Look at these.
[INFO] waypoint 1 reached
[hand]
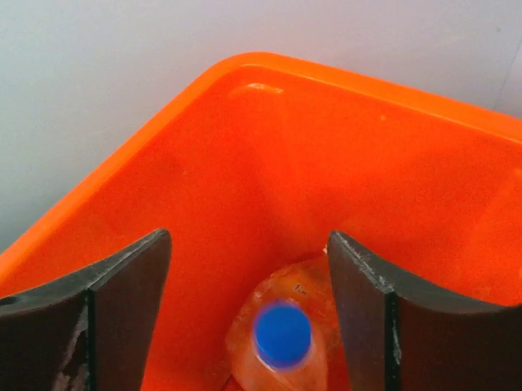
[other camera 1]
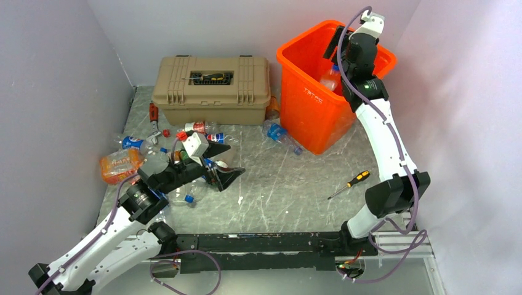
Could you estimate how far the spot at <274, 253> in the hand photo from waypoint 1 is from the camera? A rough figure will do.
0.49 m
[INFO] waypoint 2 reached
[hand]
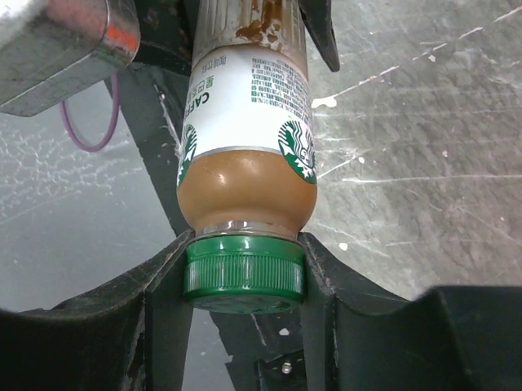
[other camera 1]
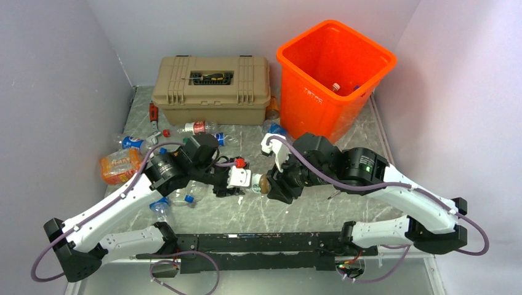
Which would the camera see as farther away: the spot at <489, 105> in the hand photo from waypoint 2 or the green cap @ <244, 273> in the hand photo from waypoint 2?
the spot at <489, 105> in the hand photo from waypoint 2
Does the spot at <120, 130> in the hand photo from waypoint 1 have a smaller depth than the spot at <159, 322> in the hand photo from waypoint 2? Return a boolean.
false
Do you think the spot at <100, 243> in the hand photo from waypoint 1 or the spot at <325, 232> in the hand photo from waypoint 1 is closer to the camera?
the spot at <100, 243> in the hand photo from waypoint 1
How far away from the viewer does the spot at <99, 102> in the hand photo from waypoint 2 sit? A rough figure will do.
0.47 m
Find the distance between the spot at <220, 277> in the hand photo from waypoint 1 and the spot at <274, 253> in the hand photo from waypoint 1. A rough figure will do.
0.11 m
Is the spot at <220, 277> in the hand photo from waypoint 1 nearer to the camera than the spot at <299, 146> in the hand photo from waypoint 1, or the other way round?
the spot at <299, 146> in the hand photo from waypoint 1
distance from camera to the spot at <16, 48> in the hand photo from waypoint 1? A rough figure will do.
0.33 m
